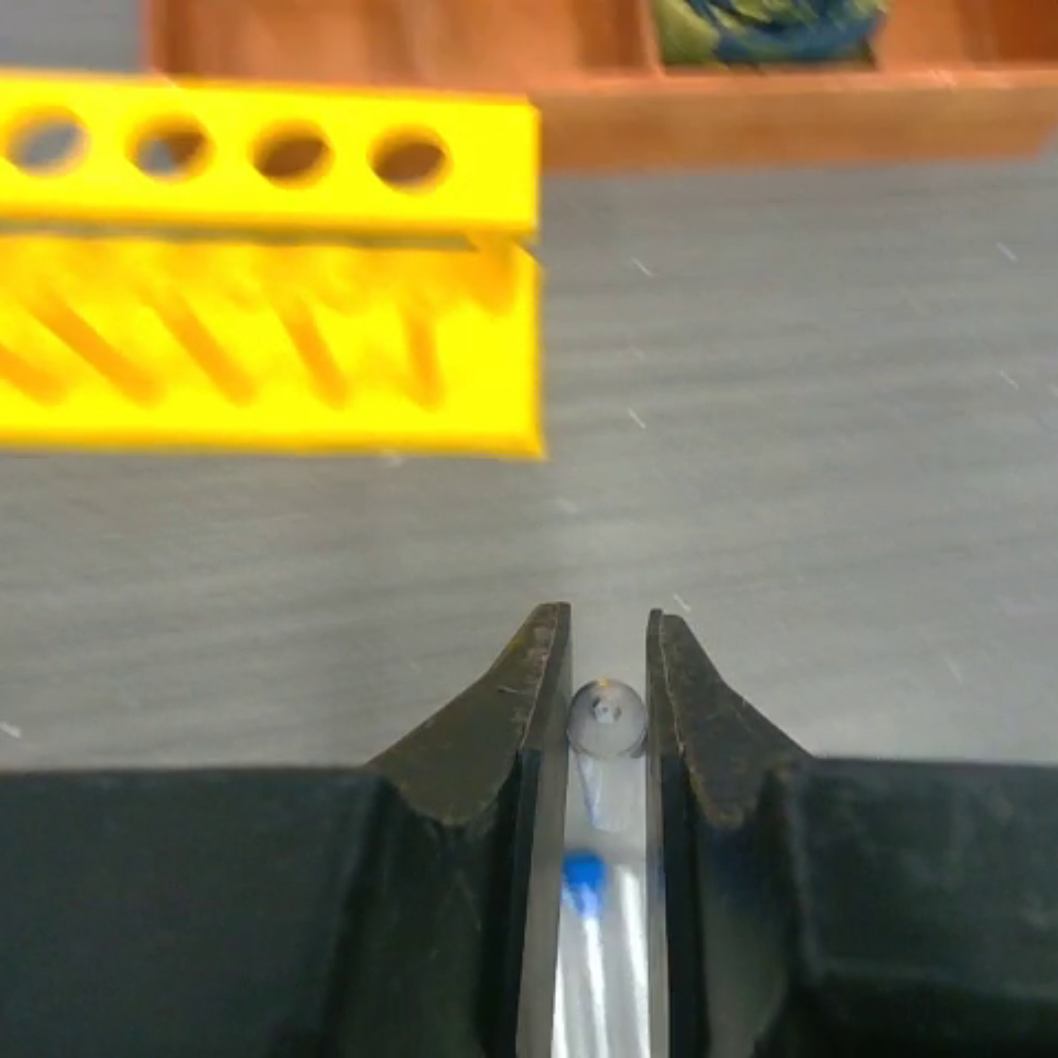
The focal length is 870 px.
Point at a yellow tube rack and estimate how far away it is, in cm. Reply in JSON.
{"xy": [296, 270], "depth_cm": 30.5}
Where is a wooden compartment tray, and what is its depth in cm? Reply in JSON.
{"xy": [968, 78], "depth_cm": 31.5}
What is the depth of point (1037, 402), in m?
0.34
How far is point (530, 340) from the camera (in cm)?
30.9
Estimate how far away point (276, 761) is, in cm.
28.2
